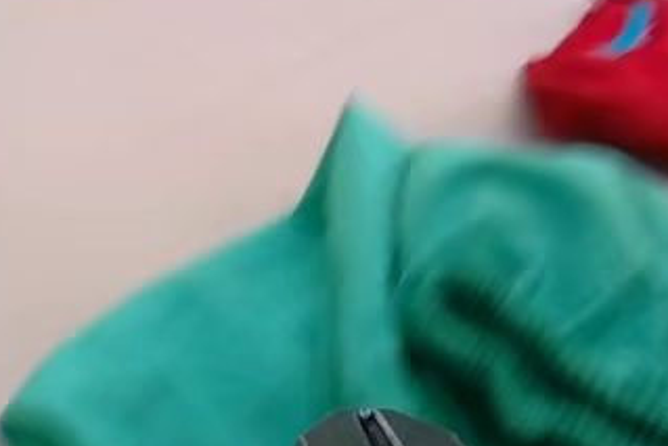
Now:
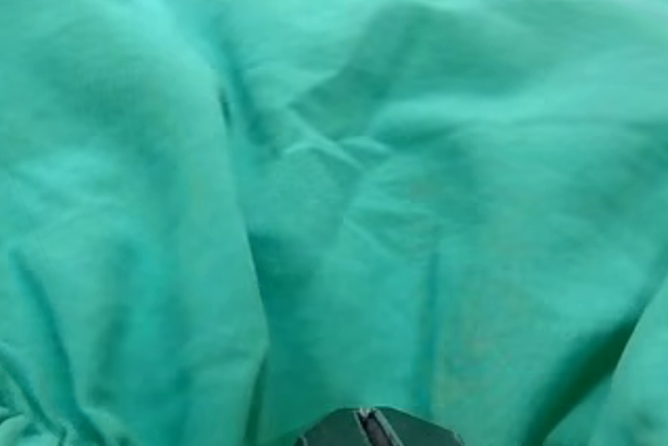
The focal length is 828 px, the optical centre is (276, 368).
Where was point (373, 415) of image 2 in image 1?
on the gripper
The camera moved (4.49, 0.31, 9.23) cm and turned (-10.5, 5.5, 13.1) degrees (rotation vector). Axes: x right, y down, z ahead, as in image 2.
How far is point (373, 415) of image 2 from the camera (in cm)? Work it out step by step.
Same point in image 1: it moves with the camera, so can't triangulate
Estimated depth ≈ 7.9 cm
